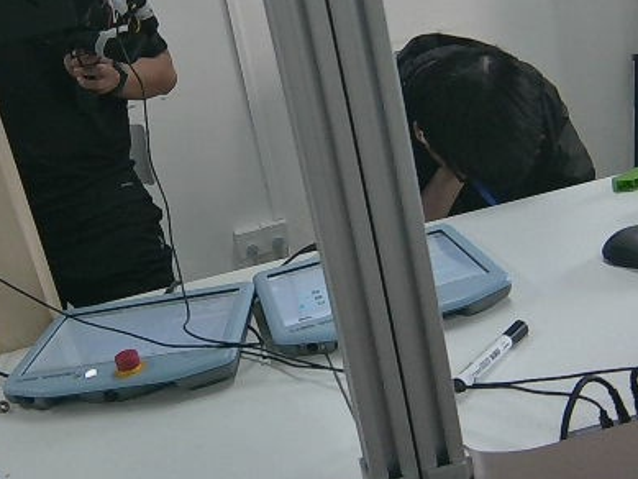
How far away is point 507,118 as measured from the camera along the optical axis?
1248 millimetres

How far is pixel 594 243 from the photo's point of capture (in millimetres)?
1068

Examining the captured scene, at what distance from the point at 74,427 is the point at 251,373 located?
0.212m

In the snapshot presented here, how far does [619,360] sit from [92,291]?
93.9cm

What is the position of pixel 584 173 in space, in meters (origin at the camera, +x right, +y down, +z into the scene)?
(0.512, -0.131, 1.527)

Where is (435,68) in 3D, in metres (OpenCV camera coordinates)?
(0.198, -0.293, 1.310)

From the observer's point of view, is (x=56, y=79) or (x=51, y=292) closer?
(x=51, y=292)

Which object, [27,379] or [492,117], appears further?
[492,117]

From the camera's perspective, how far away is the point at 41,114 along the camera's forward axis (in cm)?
131.1

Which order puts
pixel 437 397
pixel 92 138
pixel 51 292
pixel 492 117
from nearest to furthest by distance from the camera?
pixel 437 397 < pixel 51 292 < pixel 492 117 < pixel 92 138

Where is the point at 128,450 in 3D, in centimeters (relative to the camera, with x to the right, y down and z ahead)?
(-20.1, 22.3, 81.0)

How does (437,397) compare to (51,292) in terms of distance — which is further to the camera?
(51,292)

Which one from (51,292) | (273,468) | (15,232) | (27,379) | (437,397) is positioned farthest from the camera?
(51,292)

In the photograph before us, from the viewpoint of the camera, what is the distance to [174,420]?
84.5cm

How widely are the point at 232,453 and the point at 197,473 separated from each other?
4.0 centimetres

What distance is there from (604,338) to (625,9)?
2.021 m

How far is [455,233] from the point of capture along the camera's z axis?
109.6 centimetres

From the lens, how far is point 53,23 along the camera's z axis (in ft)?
3.147

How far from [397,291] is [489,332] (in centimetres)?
46.8

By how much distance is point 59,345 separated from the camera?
1.000 m

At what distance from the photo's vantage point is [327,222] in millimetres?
441

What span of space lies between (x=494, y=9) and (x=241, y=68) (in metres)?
0.836

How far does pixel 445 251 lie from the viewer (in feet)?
3.478
